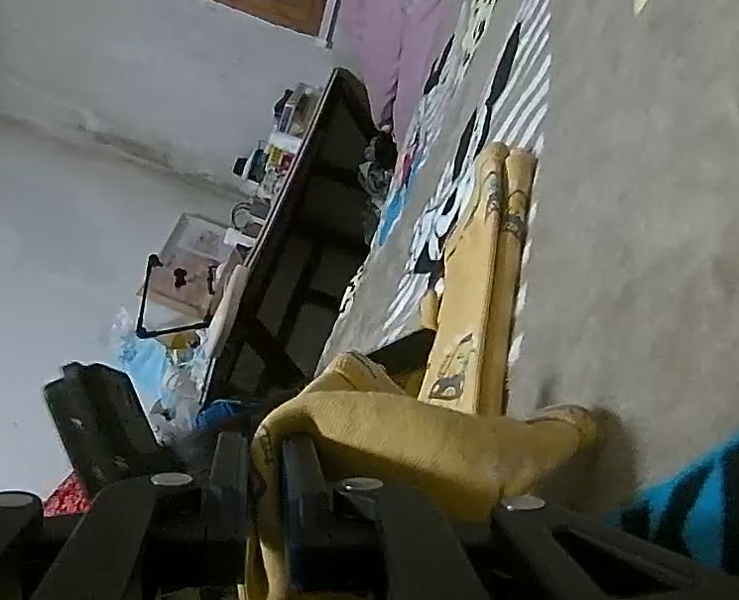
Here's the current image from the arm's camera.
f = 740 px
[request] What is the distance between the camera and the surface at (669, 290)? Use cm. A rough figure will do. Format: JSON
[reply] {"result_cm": 16}
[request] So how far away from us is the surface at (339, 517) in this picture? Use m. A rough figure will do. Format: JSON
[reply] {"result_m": 0.09}
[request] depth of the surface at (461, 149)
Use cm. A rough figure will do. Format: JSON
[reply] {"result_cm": 58}
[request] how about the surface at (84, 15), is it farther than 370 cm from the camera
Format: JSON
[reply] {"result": false}
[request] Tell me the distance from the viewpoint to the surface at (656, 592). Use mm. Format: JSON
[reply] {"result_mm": 74}
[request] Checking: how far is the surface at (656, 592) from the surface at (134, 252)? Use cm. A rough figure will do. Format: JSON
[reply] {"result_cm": 229}
